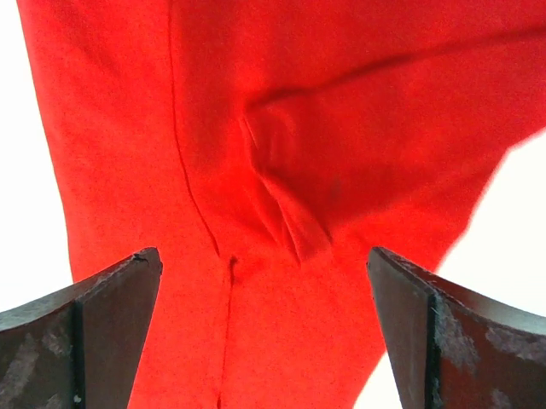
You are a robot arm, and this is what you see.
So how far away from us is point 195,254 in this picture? 22.8cm
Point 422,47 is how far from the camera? 14.3cm
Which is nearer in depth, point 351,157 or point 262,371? Point 351,157
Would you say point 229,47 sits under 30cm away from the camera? Yep
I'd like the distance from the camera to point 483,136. 15.3cm
